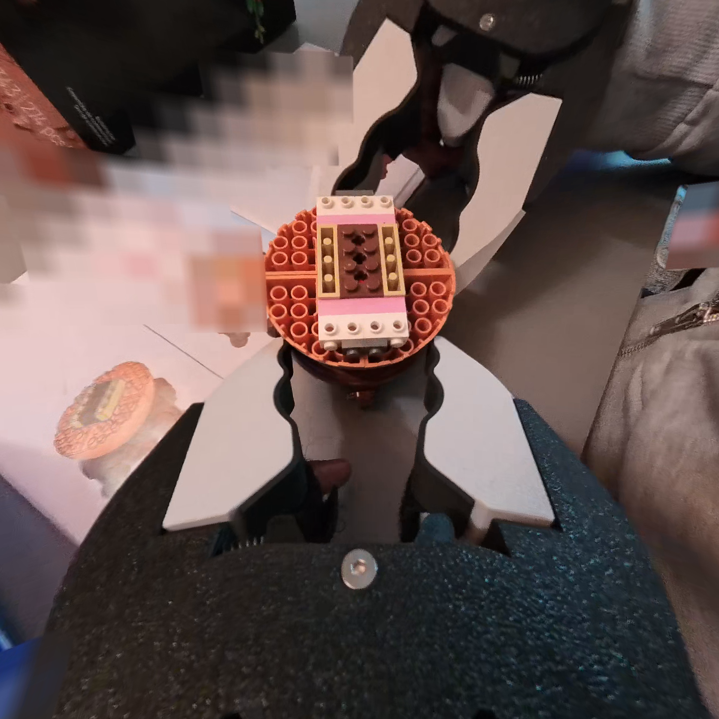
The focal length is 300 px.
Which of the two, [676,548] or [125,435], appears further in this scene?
[125,435]

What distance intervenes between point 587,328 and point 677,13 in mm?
155

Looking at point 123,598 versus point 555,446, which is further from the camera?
point 555,446

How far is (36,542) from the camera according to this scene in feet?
0.469

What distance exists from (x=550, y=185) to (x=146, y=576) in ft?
0.974

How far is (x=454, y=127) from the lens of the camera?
0.490ft

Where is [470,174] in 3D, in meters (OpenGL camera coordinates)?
(0.051, 0.085, -0.139)

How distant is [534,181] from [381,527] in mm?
168

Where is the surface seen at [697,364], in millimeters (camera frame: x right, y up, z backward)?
(150, -2, -134)

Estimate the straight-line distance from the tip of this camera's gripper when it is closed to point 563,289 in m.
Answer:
0.143

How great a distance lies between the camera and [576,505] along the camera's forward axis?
62 mm

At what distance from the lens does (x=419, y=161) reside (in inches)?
7.23

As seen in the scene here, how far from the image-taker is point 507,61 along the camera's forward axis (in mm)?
119

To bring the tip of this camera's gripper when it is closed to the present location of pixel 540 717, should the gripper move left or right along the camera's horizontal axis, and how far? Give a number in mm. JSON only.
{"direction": "right", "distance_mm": 22}

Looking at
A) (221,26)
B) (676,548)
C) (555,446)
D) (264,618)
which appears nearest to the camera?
(264,618)

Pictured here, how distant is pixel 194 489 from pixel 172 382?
12.5cm

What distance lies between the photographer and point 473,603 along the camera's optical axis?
4.5 centimetres

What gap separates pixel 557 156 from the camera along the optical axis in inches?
4.76

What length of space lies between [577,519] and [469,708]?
0.128ft

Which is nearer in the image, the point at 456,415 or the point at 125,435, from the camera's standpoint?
the point at 456,415

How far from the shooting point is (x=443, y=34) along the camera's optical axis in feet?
0.399

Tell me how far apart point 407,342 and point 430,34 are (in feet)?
0.446

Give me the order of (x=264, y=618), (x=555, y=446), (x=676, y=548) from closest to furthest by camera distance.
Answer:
(x=264, y=618) → (x=555, y=446) → (x=676, y=548)

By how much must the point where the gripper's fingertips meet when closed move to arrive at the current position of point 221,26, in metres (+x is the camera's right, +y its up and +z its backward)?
(-0.111, 0.258, -0.098)

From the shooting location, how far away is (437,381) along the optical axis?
0.098 metres

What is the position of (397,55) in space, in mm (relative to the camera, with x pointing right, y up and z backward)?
(16, 126, -125)

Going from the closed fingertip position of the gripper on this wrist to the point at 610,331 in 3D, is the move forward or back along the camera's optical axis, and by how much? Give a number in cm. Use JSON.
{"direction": "forward", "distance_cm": 3.8}
